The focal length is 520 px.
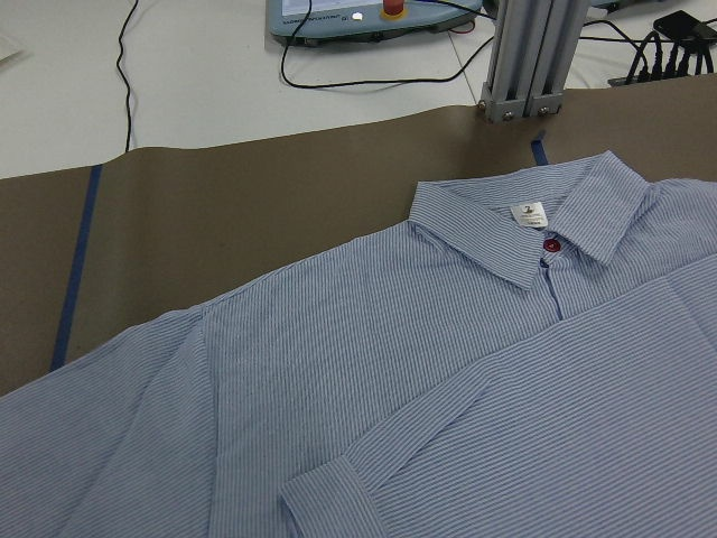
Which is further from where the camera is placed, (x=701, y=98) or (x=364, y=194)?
(x=701, y=98)

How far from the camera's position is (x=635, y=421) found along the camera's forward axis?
1.058 feet

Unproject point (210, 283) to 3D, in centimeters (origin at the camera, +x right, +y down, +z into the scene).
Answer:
(-11.7, 1.2, 40.5)

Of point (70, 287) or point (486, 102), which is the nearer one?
point (70, 287)

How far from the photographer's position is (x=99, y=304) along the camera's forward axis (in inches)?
15.83

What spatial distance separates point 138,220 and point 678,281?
42.9cm

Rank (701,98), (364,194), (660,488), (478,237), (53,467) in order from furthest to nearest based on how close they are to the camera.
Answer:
(701,98), (364,194), (478,237), (53,467), (660,488)

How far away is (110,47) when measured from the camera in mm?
771

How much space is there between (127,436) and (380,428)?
0.168 metres

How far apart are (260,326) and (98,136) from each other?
0.442 m

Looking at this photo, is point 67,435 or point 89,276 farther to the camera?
point 89,276

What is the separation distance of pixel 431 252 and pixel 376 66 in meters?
0.401

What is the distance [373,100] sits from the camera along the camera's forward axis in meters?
0.669

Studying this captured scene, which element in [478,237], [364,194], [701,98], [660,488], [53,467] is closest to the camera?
[660,488]

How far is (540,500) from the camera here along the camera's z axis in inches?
11.95

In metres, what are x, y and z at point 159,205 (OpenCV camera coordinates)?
(-0.174, -0.054, 0.451)

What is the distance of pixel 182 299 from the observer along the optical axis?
1.310 feet

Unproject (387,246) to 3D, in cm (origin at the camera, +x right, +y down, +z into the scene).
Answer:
(2.1, -1.7, 40.9)

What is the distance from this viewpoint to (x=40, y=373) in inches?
14.72

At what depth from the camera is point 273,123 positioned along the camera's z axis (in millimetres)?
657

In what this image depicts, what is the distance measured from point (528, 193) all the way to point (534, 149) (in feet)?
0.172

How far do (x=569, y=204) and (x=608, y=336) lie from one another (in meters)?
0.110

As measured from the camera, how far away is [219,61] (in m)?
0.735
